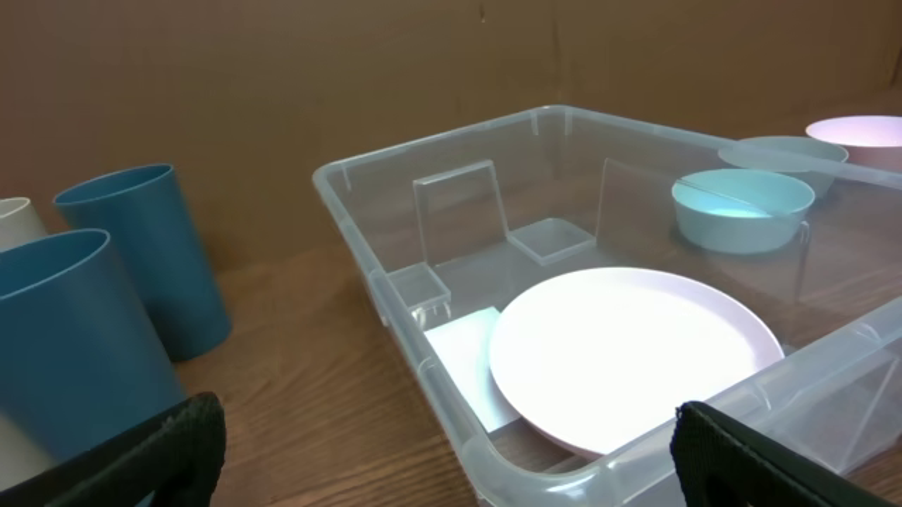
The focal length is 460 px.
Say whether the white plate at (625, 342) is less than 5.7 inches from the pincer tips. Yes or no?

No.

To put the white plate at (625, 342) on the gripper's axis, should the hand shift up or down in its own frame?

down

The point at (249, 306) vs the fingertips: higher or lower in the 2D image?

Higher.

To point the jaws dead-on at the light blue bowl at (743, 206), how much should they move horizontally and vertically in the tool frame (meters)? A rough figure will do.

0.21 to the right, then 0.04 down

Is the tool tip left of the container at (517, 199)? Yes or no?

Yes.

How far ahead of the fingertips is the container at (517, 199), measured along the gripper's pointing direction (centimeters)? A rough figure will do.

41

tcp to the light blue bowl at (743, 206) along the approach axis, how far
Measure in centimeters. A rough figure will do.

24

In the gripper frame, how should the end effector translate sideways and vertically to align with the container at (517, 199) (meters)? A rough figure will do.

0.07 to the right, then 0.10 down

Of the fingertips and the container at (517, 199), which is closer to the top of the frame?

The container at (517, 199).

